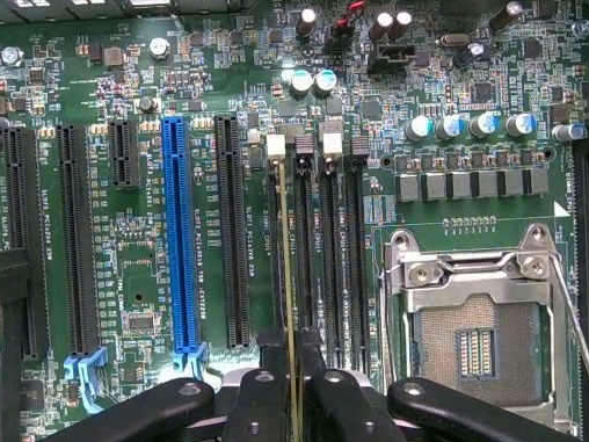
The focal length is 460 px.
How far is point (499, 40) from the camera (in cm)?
18.5
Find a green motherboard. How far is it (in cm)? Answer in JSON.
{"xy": [187, 78], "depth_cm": 18.2}
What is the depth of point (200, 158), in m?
0.184
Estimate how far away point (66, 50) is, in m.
0.182
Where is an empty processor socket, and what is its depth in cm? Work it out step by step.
Location: (477, 353)
Edge pixels: (402, 330), (566, 325)
Size in the image = sqrt((566 - 402)**2 + (330 - 325)**2) = 164 px
Actual size ~ 6.8 cm
Distance = focal length * actual size / size in the image = 460 * 6.8 / 164 = 19.1 cm
